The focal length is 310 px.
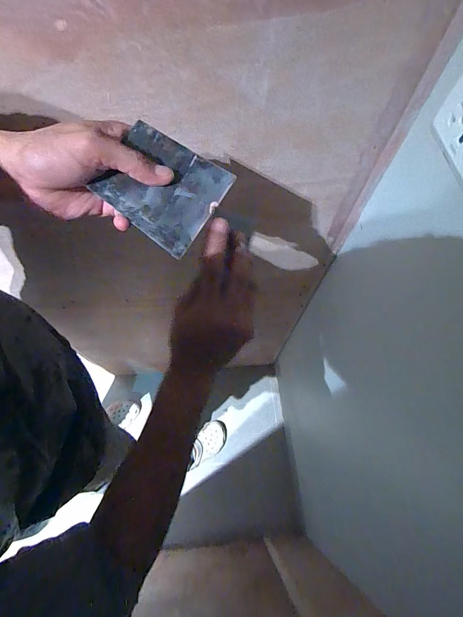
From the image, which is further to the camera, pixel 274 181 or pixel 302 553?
pixel 302 553

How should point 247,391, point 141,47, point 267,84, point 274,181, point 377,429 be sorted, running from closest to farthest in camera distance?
point 141,47, point 267,84, point 274,181, point 377,429, point 247,391

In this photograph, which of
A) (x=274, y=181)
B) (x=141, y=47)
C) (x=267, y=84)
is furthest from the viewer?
(x=274, y=181)

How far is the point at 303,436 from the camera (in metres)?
1.235

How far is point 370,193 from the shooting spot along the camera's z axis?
0.498 m

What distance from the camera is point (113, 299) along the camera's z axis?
29.22 inches

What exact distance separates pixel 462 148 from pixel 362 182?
161 mm

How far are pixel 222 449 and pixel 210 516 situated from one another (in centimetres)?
23.2

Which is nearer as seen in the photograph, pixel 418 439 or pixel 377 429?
pixel 418 439

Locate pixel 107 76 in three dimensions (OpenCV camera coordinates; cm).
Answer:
(-12.7, -23.7, 31.5)

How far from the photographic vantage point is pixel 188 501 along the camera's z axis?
4.007 ft

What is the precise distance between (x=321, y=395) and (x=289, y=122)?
112.9cm

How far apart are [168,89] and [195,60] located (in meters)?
0.041

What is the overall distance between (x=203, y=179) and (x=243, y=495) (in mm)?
1202

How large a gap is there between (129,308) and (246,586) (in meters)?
0.726

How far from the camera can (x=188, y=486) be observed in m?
1.191

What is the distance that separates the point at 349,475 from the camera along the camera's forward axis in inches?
41.08

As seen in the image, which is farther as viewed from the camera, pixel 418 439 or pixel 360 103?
pixel 418 439

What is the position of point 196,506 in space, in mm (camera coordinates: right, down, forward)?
(-134, 764, 1193)

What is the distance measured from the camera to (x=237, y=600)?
26.50 inches

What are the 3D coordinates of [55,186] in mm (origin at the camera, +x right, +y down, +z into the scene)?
(-145, -101, 256)

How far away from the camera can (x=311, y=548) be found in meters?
0.869

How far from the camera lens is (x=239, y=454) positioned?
4.143ft
